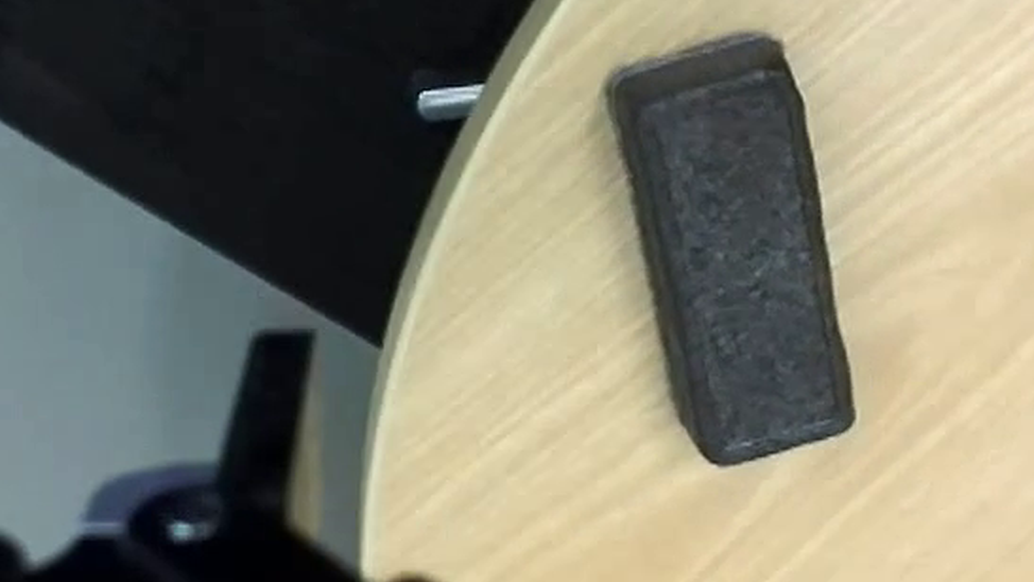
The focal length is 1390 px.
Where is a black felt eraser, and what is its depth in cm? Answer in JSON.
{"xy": [706, 102], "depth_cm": 38.1}
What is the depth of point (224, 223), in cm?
116.6
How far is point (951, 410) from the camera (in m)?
0.459
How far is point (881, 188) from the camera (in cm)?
42.5
